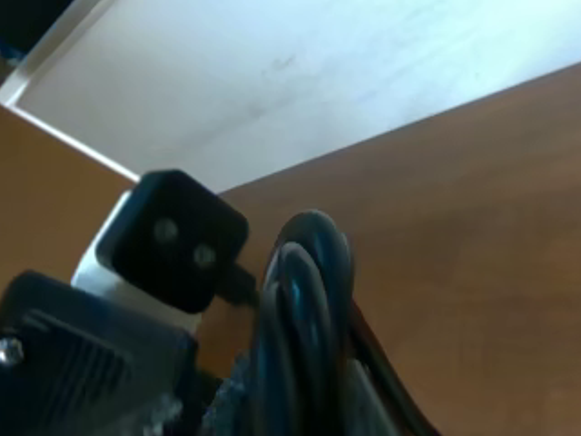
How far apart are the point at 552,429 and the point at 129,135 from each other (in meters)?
0.781

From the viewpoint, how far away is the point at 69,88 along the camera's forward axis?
0.911 metres

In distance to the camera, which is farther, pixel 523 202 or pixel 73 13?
pixel 73 13

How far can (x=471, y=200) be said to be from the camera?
24.35 inches

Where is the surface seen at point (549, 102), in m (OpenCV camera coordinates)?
(0.270, -0.120, 0.596)

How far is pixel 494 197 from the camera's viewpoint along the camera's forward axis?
595 mm

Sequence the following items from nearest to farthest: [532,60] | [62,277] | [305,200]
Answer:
[532,60] < [305,200] < [62,277]

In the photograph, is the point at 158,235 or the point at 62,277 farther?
the point at 62,277

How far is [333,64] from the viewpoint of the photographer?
0.698 metres

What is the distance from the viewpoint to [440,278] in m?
0.601

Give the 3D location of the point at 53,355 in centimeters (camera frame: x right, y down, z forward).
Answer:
(-5.9, 3.4, 15.3)

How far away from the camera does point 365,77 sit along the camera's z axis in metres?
0.703

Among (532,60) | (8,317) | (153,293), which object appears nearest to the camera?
(8,317)

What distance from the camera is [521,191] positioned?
57.1cm

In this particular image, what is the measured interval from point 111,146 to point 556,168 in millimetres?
761

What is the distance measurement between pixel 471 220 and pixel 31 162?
2.453ft

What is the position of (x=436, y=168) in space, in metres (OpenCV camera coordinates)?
(0.172, -0.059, 0.683)

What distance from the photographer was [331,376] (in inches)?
3.32

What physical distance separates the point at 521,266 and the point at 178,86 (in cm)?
52.7

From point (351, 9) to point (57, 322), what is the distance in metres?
0.534

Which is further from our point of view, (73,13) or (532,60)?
(73,13)

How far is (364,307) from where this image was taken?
66.6 cm

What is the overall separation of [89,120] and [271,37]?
0.440 metres
